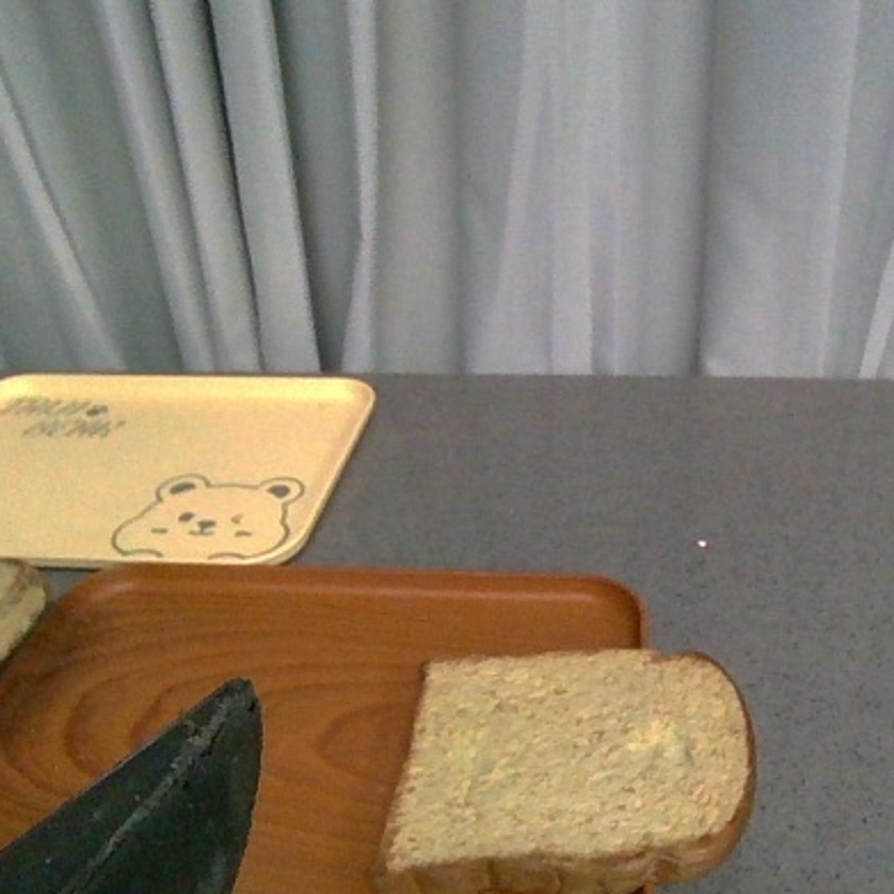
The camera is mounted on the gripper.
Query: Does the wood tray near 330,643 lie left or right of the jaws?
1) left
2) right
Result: 1
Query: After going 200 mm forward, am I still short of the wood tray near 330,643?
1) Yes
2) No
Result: 1
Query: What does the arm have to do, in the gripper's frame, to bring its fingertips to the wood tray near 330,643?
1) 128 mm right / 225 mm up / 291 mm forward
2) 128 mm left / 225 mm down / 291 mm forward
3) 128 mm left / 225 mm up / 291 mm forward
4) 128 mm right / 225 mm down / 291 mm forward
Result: 2
